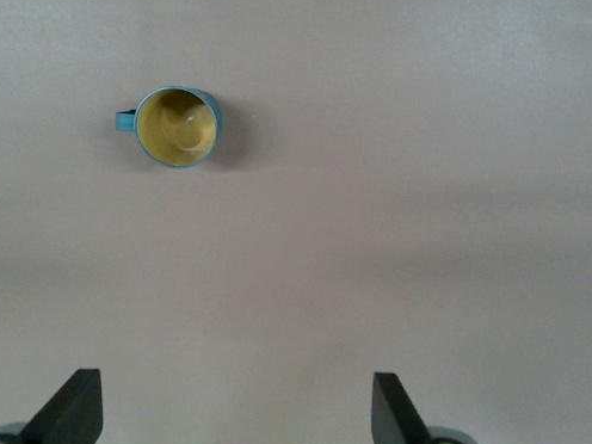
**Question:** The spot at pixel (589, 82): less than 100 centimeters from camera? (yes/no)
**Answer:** yes

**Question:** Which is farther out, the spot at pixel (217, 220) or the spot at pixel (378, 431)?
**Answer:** spot at pixel (217, 220)

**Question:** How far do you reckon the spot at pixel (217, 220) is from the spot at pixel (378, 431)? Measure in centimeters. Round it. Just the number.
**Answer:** 46

